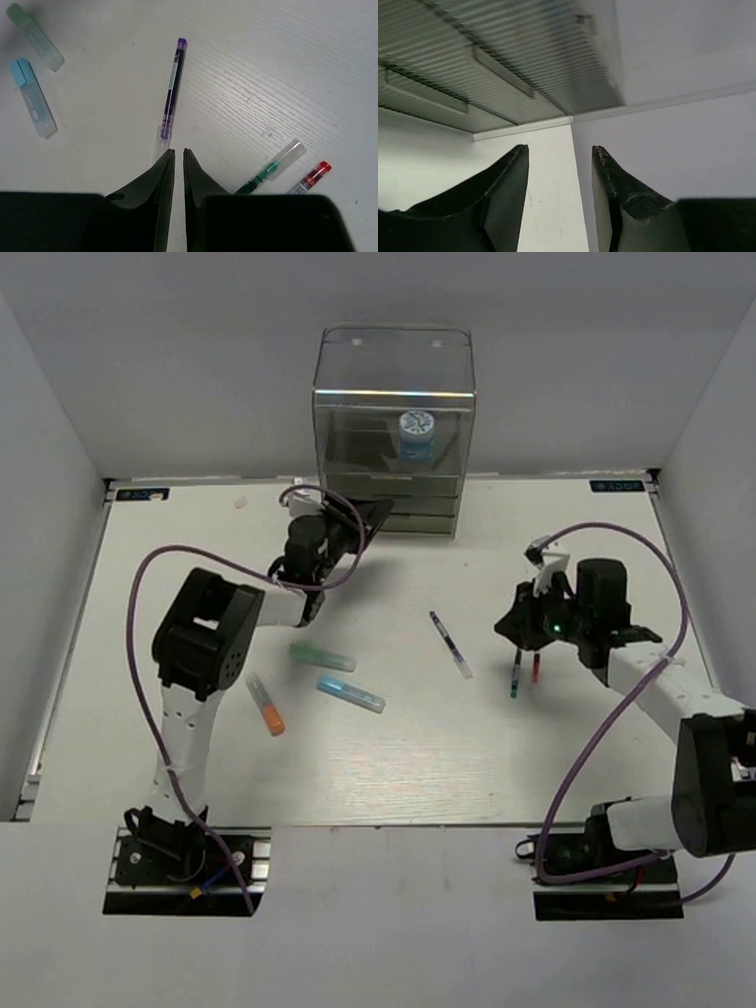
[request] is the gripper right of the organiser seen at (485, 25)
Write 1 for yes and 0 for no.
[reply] 1
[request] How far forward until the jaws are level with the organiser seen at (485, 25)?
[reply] 0.030 m
